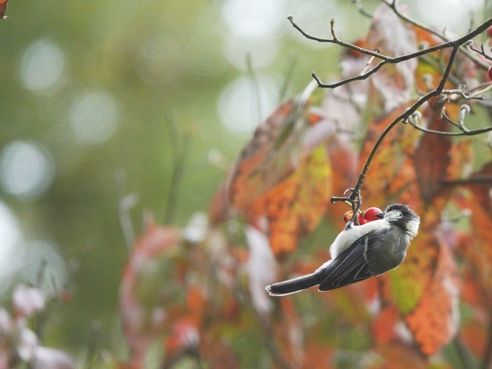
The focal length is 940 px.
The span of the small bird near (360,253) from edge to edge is 4cm.
